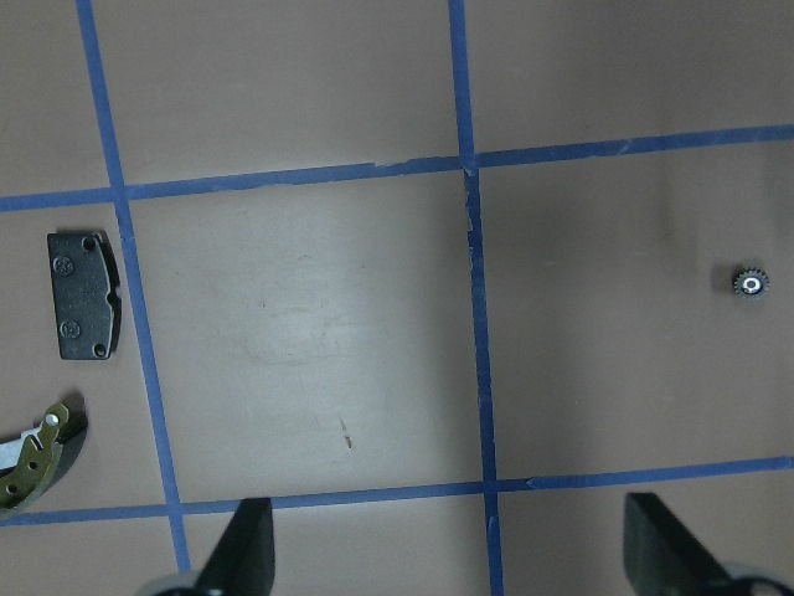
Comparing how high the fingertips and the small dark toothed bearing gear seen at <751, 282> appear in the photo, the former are lower.
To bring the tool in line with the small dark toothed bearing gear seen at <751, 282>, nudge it right.
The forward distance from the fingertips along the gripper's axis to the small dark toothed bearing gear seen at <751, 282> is 0.243 metres.
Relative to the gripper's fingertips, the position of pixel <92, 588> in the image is lower.
